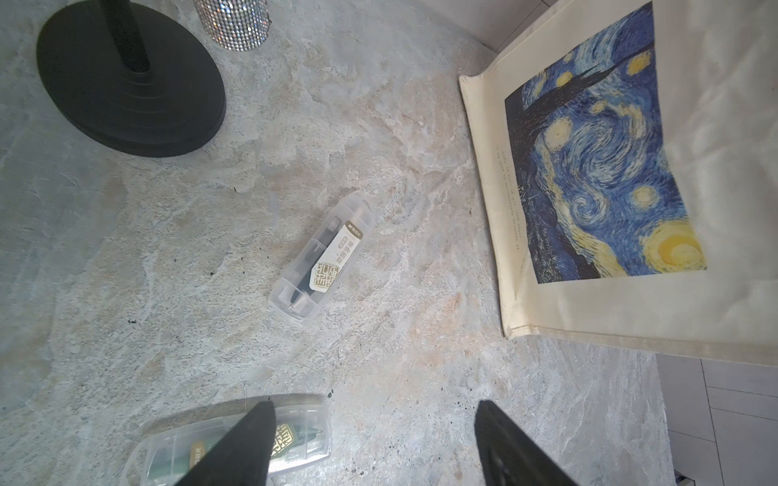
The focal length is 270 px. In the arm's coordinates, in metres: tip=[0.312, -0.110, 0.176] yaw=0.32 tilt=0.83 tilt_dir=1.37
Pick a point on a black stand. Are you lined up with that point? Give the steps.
Black stand: at (131, 76)
Spot straight below the gripper: (288, 357)
Gap right in the image: about -0.129 m
Gap up in the image: about 0.196 m
Image right, in the arm's axes = (cos(yaw), sin(yaw)) = (cos(0.32), sin(0.32)) = (0.949, 0.315)
Image up, in the arm's axes = (-sin(yaw), cos(yaw)) = (-0.315, 0.949)
Move = gap right * image right + gap up * image up = -0.129 * (0.949, 0.315) + 0.196 * (-0.315, 0.949) = (-0.184, 0.145) m
Target = tip + move = (0.312, -0.110) + (-0.184, 0.145) = (0.128, 0.035) m
Distance to move = sqrt((-0.184)^2 + 0.145^2) = 0.234 m
Lined up (within 0.02 m)? 0.234 >= 0.02, so no
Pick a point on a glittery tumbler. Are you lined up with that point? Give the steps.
Glittery tumbler: at (236, 21)
Spot straight below the gripper: (288, 357)
Gap right in the image: about -0.060 m
Gap up in the image: about 0.177 m
Image right, in the arm's axes = (cos(yaw), sin(yaw)) = (cos(0.32), sin(0.32)) = (0.949, 0.315)
Image up, in the arm's axes = (-sin(yaw), cos(yaw)) = (-0.315, 0.949)
Move = gap right * image right + gap up * image up = -0.060 * (0.949, 0.315) + 0.177 * (-0.315, 0.949) = (-0.113, 0.149) m
Target = tip + move = (0.312, -0.110) + (-0.113, 0.149) = (0.199, 0.039) m
Distance to move = sqrt((-0.113)^2 + 0.149^2) = 0.187 m
Lined up (within 0.02 m)? 0.187 >= 0.02, so no
